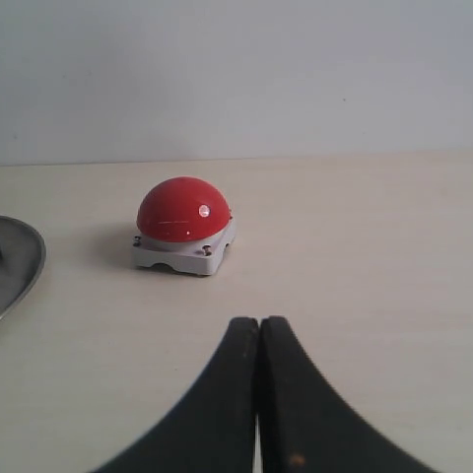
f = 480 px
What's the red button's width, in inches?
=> around 3.3 in
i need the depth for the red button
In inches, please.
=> around 17.5 in
